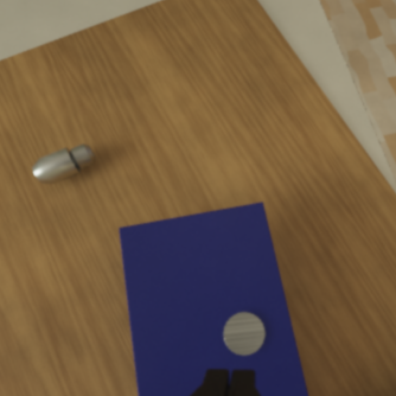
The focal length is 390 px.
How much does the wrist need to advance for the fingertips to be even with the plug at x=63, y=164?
0.131 m.
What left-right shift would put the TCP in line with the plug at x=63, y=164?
Left by 0.126 m.
